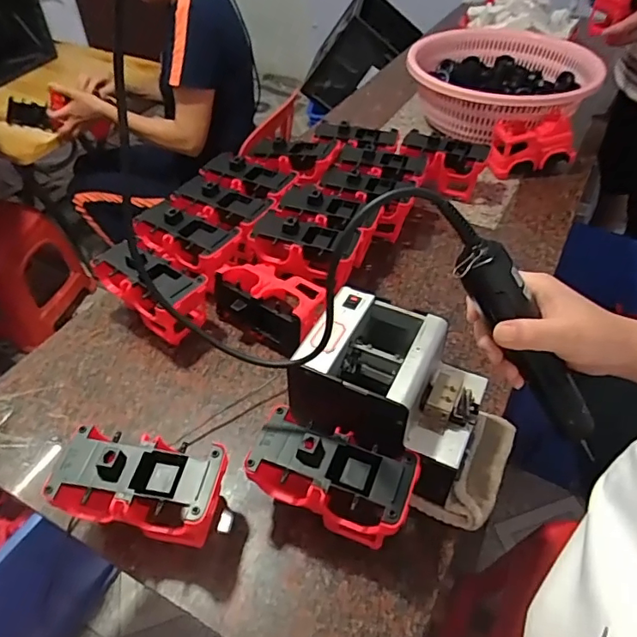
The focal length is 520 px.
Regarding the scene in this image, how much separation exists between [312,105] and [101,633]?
185.3 centimetres

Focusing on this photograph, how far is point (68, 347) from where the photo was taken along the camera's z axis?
0.71 metres

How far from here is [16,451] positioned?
59.8 cm

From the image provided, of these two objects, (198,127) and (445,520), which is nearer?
(445,520)

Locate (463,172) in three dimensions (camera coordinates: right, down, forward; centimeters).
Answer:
(26.0, -26.3, 93.1)

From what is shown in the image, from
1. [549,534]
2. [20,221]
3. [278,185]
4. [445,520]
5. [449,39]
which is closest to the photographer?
[445,520]

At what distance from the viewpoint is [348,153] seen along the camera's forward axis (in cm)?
89.4

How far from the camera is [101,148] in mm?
1436

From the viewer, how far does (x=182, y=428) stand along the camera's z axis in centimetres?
61.9

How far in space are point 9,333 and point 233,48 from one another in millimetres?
1080

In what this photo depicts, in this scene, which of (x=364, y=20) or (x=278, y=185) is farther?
(x=364, y=20)

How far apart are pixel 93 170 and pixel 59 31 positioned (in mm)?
1109

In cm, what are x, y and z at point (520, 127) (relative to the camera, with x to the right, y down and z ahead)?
(39.8, -37.6, 102.0)

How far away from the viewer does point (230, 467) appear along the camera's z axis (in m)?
0.59

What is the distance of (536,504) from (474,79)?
1.03 metres

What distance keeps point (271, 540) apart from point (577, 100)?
94.6 cm

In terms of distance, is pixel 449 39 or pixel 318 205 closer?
pixel 318 205

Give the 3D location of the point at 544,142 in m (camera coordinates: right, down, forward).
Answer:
(0.429, -0.333, 0.982)

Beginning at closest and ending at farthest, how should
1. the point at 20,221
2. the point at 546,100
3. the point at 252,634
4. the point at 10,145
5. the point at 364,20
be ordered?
1. the point at 252,634
2. the point at 546,100
3. the point at 10,145
4. the point at 20,221
5. the point at 364,20

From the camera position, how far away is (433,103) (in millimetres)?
1044

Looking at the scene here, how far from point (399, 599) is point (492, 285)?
31.2 cm

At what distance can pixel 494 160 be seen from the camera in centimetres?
100.8

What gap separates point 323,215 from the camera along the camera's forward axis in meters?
0.77
